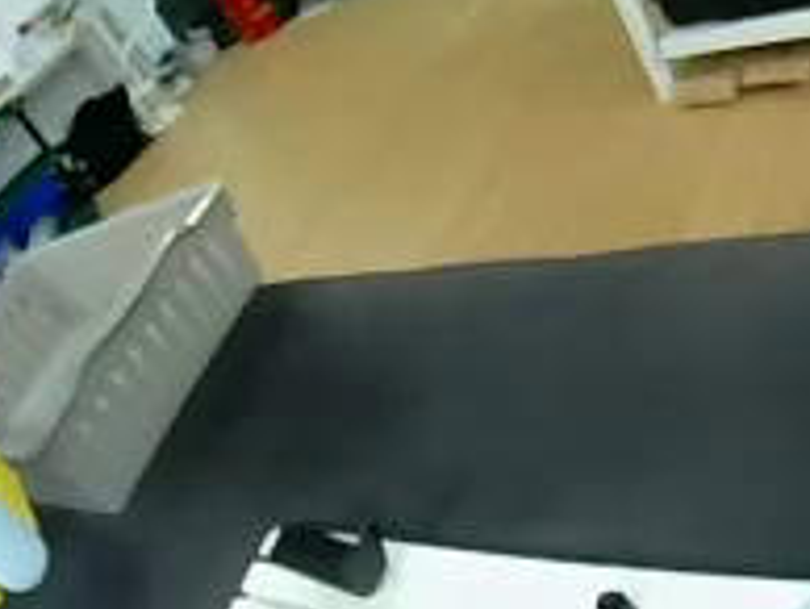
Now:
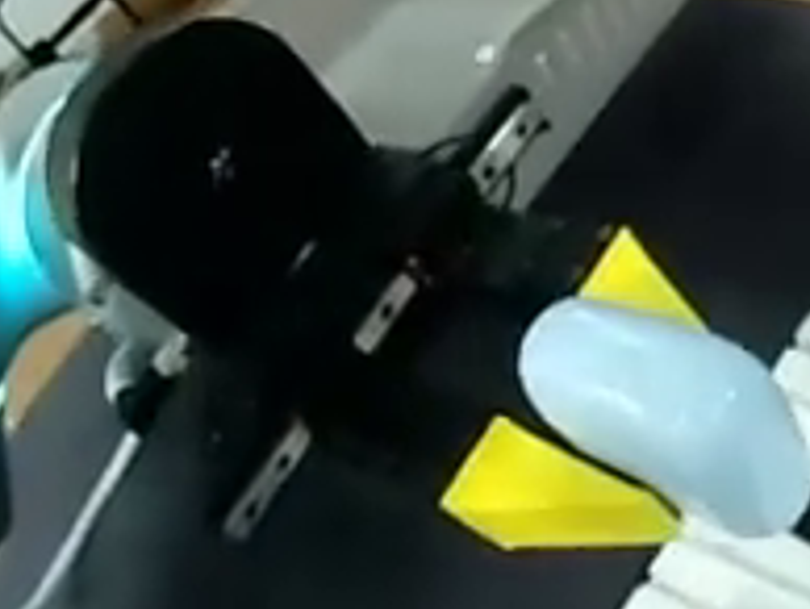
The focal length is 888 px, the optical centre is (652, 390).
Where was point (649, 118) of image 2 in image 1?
[206, 403]
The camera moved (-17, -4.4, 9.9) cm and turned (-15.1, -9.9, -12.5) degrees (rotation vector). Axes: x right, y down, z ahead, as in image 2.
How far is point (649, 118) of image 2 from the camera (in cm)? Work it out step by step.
In image 1: (206, 403)
Lens distortion: too large to triangulate
Depth by eye ≈ 42.7 cm
